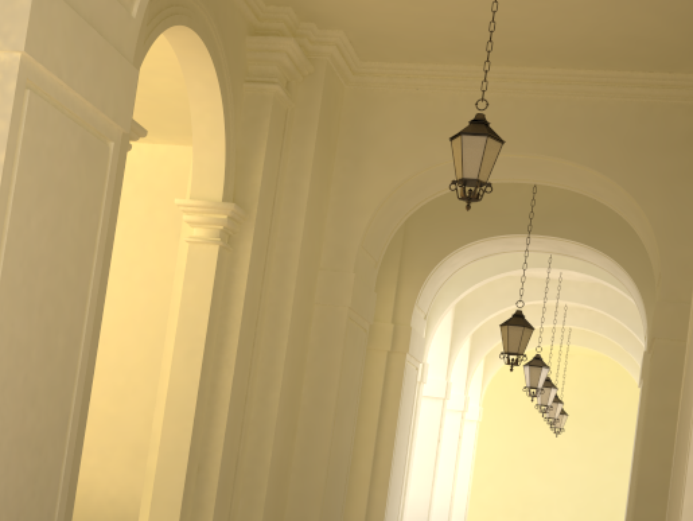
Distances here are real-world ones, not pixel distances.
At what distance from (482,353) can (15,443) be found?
2556 centimetres

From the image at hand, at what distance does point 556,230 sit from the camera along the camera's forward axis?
18734 mm

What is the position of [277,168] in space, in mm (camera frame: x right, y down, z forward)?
(-802, -1044, 13773)

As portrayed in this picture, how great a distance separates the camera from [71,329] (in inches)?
284

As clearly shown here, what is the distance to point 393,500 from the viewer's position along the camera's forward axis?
19.0 m

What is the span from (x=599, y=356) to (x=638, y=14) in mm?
28190

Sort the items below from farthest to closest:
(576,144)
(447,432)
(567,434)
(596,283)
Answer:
(567,434)
(447,432)
(596,283)
(576,144)

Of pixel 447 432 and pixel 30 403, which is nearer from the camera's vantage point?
pixel 30 403

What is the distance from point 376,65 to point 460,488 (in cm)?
2200

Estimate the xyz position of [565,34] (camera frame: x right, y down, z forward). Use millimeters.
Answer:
(2353, -2418, 13321)

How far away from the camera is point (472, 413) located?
1378 inches

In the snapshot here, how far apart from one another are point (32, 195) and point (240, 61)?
6872 mm

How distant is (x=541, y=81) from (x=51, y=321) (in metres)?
8.91

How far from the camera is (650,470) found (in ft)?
44.0

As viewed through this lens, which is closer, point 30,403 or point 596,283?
point 30,403

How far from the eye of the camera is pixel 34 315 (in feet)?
22.1

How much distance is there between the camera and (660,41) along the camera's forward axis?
13.2m

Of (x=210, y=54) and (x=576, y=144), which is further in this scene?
(x=576, y=144)

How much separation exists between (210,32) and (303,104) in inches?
87.1

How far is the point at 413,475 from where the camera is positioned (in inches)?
1079

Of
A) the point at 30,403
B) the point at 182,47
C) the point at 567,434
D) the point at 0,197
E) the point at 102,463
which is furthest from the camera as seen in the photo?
the point at 567,434

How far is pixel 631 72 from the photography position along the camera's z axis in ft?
46.5

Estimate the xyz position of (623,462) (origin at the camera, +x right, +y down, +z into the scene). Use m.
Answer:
(9.10, 6.67, 39.12)
